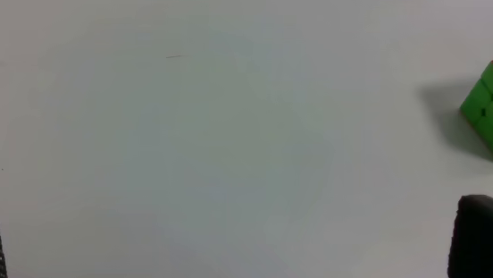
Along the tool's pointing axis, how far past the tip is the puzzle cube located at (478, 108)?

Roughly 28.3 cm.

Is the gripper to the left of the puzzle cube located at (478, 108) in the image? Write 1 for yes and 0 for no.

1

